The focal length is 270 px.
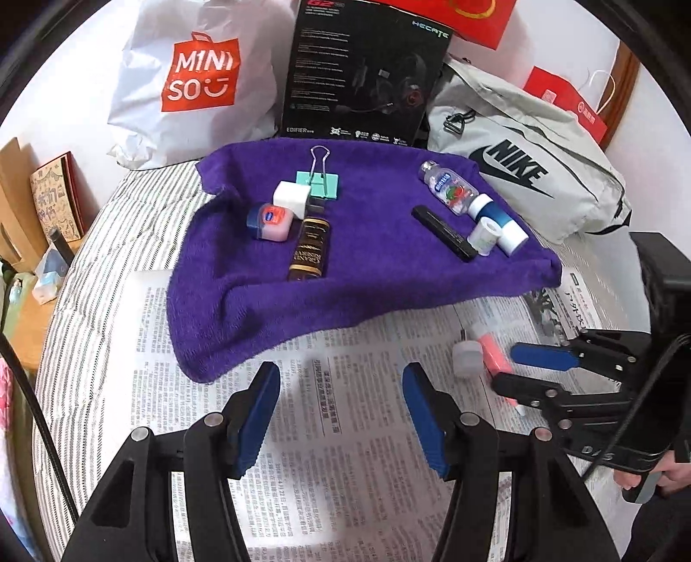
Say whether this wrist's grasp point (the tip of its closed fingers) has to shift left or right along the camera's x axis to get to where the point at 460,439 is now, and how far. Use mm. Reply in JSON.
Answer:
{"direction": "right", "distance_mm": 37}

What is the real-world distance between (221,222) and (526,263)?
266 mm

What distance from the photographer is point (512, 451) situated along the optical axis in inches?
2.37

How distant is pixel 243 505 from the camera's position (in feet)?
0.347

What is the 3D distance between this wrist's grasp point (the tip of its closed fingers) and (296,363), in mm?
43

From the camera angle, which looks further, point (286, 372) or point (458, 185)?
point (458, 185)

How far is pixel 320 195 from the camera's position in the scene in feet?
0.807

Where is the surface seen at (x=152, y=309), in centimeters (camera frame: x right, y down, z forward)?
(-13.8, 0.7, 15.8)

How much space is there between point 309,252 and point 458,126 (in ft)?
1.100

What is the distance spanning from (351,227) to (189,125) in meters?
0.227

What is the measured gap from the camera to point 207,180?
0.200 meters

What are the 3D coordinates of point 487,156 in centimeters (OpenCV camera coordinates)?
(21.9, -21.6, 31.1)

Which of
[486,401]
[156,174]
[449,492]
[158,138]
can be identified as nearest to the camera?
[449,492]

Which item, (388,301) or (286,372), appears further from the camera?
(388,301)

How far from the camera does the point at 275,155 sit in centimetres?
25.4

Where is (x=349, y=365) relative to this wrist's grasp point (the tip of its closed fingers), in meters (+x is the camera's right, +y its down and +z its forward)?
(0.005, 0.008, 0.037)

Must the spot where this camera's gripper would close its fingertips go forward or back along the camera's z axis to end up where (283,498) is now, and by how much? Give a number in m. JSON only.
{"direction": "back", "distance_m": 0.018}

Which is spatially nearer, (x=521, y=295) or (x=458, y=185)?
(x=521, y=295)

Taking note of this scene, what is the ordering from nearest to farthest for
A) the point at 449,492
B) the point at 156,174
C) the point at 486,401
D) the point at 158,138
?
the point at 449,492
the point at 486,401
the point at 158,138
the point at 156,174

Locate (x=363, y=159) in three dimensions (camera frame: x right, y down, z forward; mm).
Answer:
(27, -172, 290)

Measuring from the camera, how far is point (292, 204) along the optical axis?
0.692 ft

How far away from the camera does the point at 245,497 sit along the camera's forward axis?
4.29 inches

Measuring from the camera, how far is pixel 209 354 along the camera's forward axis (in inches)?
5.19

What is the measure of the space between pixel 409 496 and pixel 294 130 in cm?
42.9

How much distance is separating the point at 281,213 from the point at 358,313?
0.334ft

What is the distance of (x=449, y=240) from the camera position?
9.38 inches

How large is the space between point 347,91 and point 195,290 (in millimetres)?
331
